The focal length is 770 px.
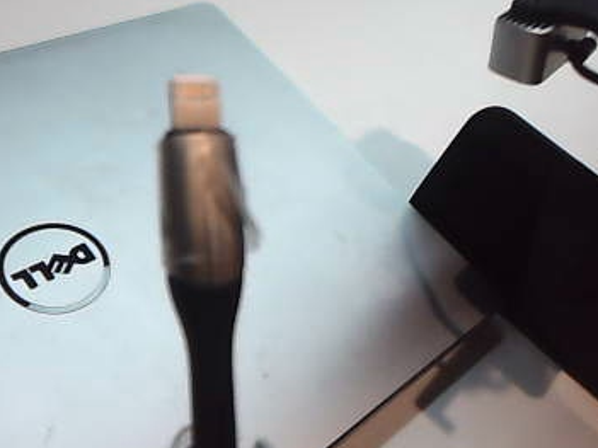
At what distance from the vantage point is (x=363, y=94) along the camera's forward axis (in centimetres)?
44.4

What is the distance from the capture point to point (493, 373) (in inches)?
13.75

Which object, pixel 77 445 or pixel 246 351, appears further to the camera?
pixel 246 351

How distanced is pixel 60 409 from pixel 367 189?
0.568 feet

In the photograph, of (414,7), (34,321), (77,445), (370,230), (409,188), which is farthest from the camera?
(414,7)

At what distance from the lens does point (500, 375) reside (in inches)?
13.77

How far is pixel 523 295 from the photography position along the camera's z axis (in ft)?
1.16

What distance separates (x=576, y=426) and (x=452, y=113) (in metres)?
0.19

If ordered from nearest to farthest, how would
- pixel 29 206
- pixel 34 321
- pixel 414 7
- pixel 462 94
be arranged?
pixel 34 321 → pixel 29 206 → pixel 462 94 → pixel 414 7

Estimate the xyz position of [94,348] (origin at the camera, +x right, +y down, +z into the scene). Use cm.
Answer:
(-7.2, 4.4, 27.8)

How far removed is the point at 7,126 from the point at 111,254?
3.00 inches

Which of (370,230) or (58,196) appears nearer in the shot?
(58,196)

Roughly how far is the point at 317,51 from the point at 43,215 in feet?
0.70

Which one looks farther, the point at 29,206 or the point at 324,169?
the point at 324,169

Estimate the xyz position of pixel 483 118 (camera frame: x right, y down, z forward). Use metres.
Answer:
(0.080, -0.046, 0.335)

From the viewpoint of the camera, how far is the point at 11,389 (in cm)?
26.0

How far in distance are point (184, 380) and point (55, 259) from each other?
6.7cm

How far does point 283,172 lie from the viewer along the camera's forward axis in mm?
359

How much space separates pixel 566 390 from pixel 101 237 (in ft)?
0.71

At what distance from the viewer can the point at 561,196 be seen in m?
0.33

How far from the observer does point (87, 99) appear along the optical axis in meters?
0.35

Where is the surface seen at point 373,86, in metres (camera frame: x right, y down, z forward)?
(0.044, -0.082, 0.452)

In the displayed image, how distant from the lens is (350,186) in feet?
1.20
